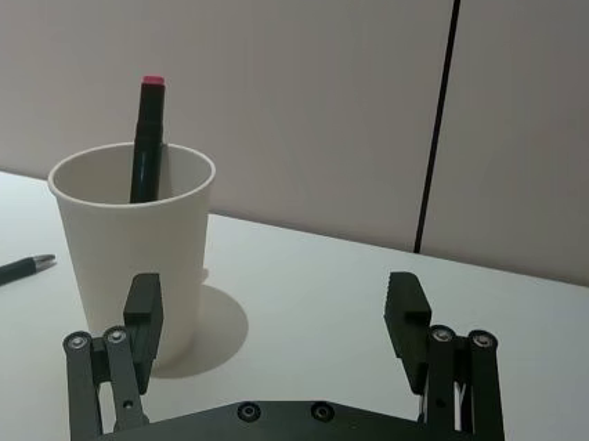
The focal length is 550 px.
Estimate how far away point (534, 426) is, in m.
0.277
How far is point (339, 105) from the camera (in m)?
0.416
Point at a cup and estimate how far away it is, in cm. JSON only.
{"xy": [134, 245], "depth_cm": 25.9}
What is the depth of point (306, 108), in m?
0.427
